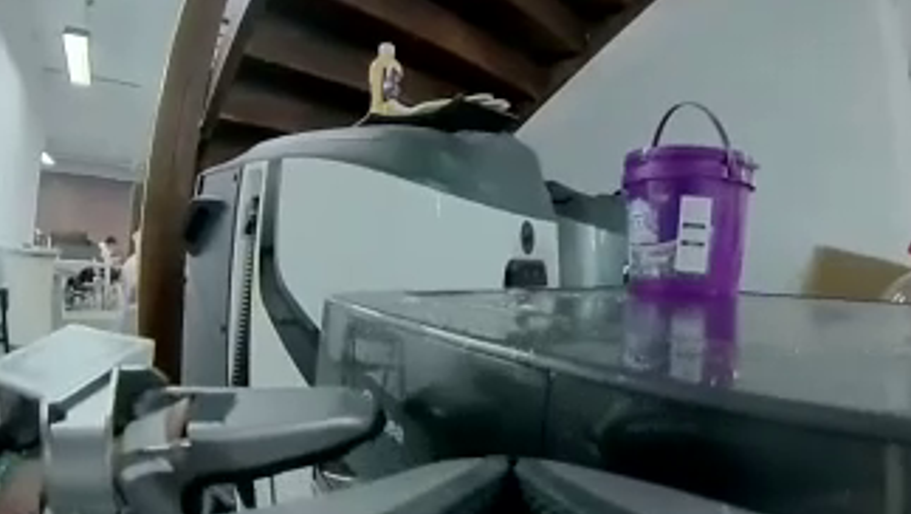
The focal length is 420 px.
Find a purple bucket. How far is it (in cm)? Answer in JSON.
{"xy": [686, 196], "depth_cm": 45.7}
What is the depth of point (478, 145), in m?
0.640
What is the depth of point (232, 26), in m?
1.023
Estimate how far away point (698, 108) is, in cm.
150.0
